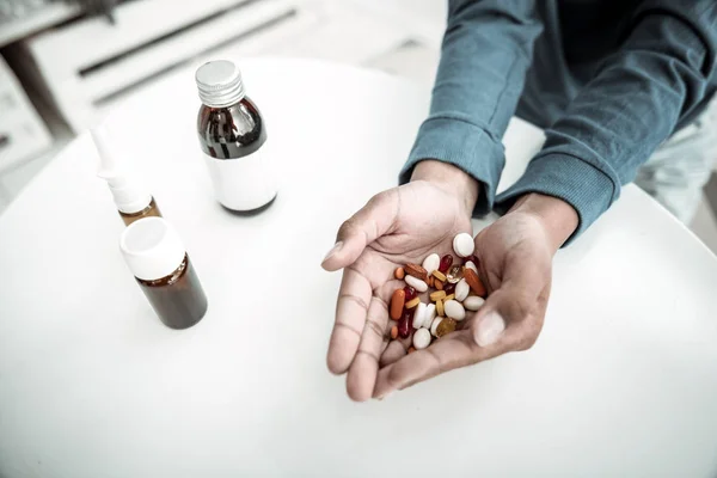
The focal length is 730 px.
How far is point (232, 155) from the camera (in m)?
0.495
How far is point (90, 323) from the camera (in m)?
0.500
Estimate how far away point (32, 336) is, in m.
0.493
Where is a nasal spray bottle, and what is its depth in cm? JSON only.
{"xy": [122, 182], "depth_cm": 47.5}
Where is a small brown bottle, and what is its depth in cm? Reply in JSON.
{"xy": [233, 140], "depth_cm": 48.7}
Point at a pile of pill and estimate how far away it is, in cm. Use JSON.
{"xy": [440, 292], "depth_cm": 49.8}
